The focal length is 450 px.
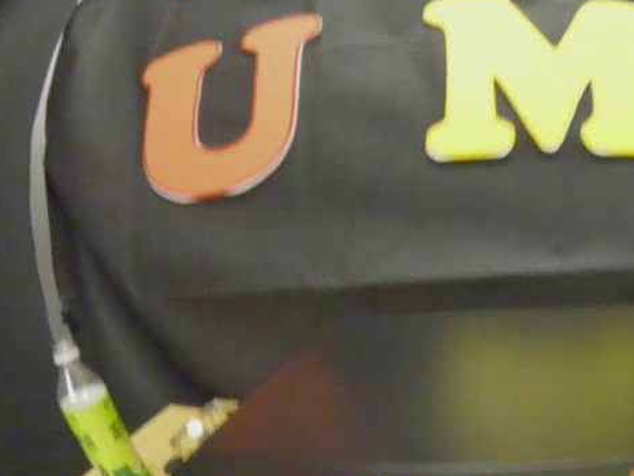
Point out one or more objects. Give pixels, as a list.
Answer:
- oven [511, 416]
- bottle [101, 438]

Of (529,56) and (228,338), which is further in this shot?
(228,338)

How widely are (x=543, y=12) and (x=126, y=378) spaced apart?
104.3cm

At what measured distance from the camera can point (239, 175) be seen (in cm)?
72.2

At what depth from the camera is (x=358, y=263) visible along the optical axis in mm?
649

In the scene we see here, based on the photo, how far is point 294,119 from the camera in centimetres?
69.3

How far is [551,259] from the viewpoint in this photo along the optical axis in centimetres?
55.2

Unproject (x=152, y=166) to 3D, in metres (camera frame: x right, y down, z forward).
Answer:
(-0.317, -0.159, 0.785)

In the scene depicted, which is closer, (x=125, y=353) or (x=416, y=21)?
(x=416, y=21)

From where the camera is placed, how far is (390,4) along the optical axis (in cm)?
65.8

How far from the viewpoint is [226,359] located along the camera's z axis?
0.735 meters

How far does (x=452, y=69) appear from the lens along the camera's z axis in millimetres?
617

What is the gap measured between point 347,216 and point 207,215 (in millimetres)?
248

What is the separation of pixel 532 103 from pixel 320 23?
1.275ft

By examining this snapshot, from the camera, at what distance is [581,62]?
549 mm

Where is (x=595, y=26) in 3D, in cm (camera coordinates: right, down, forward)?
(37.3, -41.4, 54.1)

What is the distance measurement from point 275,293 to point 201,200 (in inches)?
8.77
